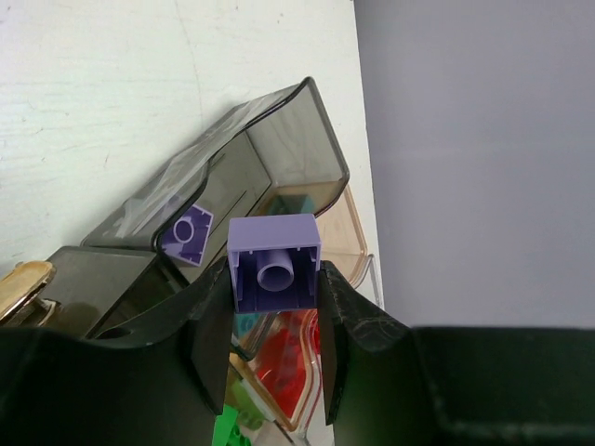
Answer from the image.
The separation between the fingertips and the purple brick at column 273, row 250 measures 1.9 cm.
